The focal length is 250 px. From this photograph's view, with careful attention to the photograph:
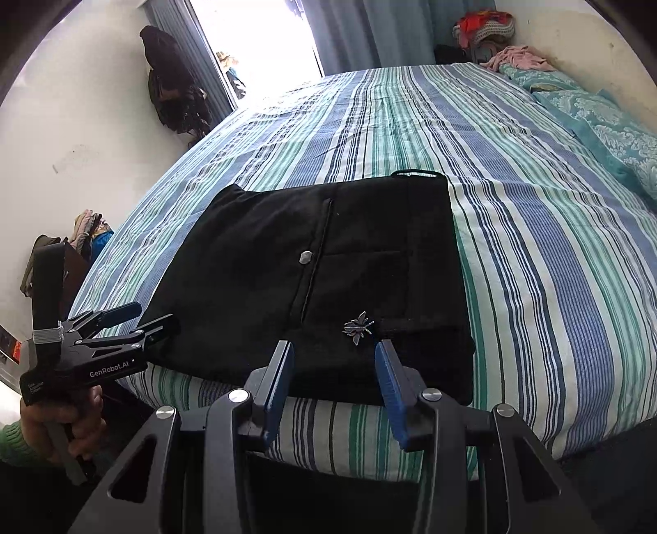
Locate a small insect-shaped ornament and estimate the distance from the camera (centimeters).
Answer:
[358,326], 14.6 centimeters

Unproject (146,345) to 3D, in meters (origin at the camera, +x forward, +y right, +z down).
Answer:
(0.153, -0.145, 0.049)

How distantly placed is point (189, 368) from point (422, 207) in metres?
0.231

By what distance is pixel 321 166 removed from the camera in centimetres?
40.0

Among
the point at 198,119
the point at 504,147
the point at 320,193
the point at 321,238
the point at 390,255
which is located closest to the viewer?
the point at 390,255

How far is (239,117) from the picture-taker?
96.6cm

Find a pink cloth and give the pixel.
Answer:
(517, 57)

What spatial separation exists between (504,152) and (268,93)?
1571mm

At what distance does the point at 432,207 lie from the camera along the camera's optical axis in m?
0.181

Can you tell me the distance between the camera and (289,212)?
0.228m

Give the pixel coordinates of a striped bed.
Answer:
[554, 267]

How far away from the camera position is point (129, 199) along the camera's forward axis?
1.532 metres

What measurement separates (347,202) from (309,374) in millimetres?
141

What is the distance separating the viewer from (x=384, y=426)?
14.7 cm

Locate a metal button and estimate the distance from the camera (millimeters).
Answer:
(306, 256), 191 millimeters

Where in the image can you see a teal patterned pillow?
(616, 136)

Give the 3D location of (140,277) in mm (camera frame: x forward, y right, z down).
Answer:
(335, -324, -9)

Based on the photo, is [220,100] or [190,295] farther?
[220,100]

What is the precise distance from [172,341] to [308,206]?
0.587ft

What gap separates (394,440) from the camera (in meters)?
0.144

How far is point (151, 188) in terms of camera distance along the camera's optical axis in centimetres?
70.6

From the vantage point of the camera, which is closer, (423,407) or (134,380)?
(423,407)
